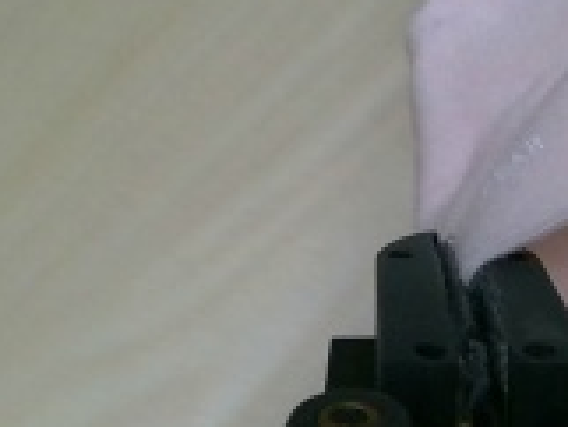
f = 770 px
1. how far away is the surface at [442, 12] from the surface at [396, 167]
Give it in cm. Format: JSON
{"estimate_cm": 5.9}
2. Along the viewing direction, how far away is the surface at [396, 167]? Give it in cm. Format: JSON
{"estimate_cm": 18.1}
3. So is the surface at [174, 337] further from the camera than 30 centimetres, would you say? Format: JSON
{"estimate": false}
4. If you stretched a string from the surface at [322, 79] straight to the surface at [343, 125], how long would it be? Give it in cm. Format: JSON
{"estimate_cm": 1.5}
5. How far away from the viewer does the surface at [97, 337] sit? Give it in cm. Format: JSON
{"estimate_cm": 18.8}
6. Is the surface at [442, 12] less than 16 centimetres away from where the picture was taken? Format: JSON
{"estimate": true}
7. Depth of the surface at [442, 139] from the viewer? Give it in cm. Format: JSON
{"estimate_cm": 12.0}
